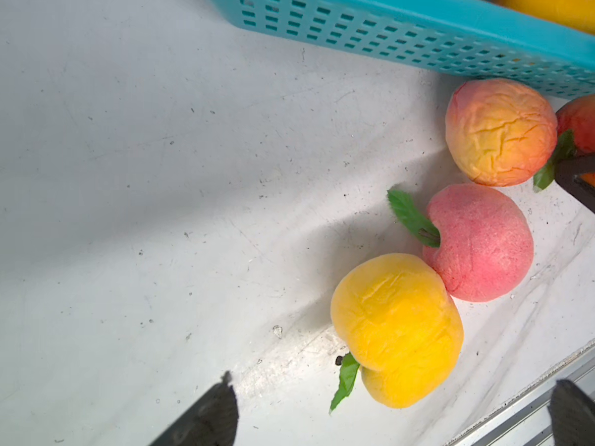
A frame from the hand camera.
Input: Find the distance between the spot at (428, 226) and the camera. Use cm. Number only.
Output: 20.1
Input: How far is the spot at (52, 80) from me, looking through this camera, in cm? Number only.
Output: 20.6
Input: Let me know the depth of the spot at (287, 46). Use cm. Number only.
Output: 21.5
